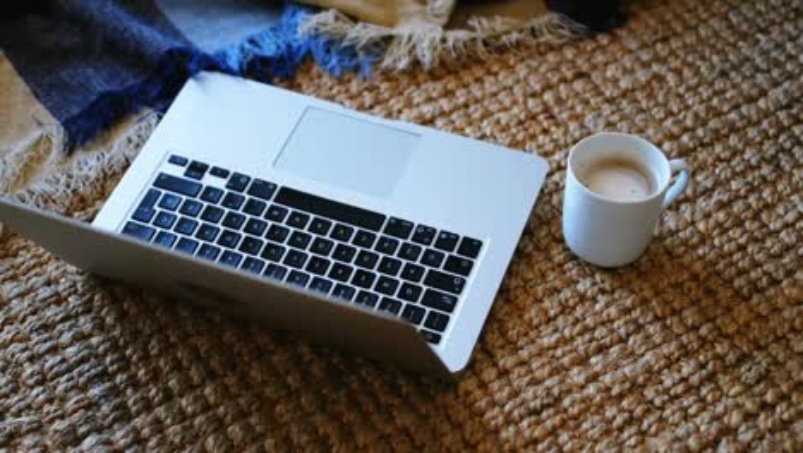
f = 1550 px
(1) Width of the white ceramic mug at (609, 215) please.
Solution: Approx. 0.08 m.
(2) Distance of the black keyboard key at (330, 208) from the lens?
Solution: Approx. 1.26 m.
(3) Find the depth of the white ceramic mug at (609, 215).
Solution: Approx. 1.19 m.
(4) How long is the black keyboard key at (330, 208) at its longest point?
Solution: Approx. 0.09 m.
(5) How much length does the laptop keyboard at (307, 241) have?
Solution: Approx. 0.26 m.
